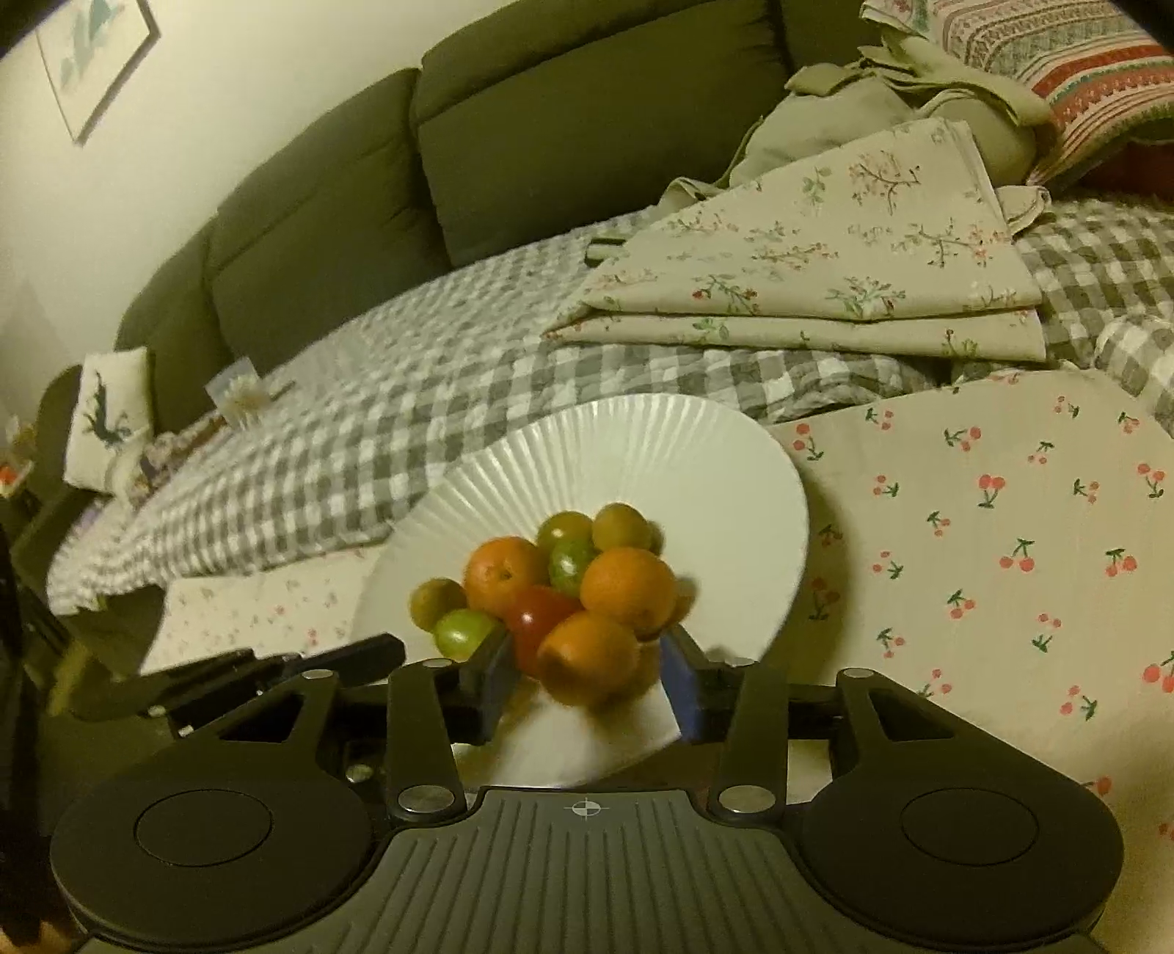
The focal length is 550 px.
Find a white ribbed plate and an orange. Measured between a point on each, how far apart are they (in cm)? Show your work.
White ribbed plate: pixel (695, 465), depth: about 25.0 cm
Orange: pixel (629, 584), depth: about 19.2 cm
Offset in the image plane: about 5.8 cm
Depth offset = 25.0 - 19.2 = 5.8 cm
Straight-line distance = sqrt(offset in the image plane^2 + depth offset^2) = sqrt(5.8^2 + 5.8^2) = 8.2 cm
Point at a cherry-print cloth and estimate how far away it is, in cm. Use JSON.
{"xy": [992, 558], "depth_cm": 16.6}
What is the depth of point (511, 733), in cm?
19.1
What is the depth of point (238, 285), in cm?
88.3
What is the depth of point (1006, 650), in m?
0.142
